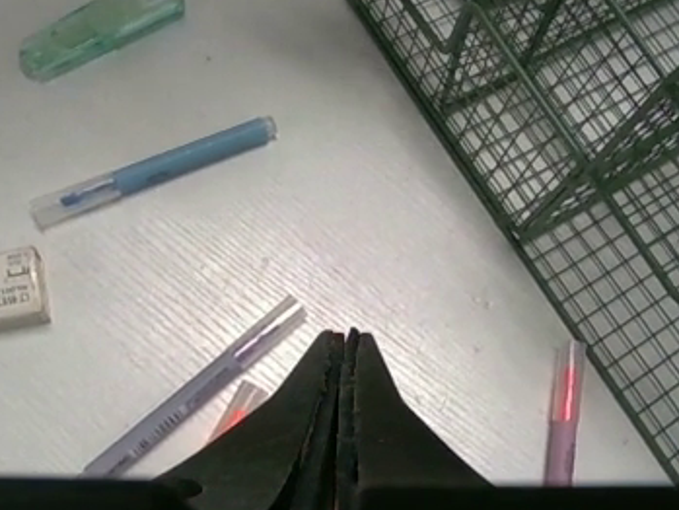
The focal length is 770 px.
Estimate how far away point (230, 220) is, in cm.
36.3
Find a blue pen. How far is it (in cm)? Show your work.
Location: (250, 137)
Opposite edges: (33, 216), (275, 124)
Size in pixels = √((275 − 33)² + (216 − 124)²) = 259 px
True size ≈ 12.1 cm
Distance = focal length × true size / size in pixels = 770 × 12.1 / 259 = 36.0 cm
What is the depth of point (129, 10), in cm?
38.2
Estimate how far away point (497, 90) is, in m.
0.41
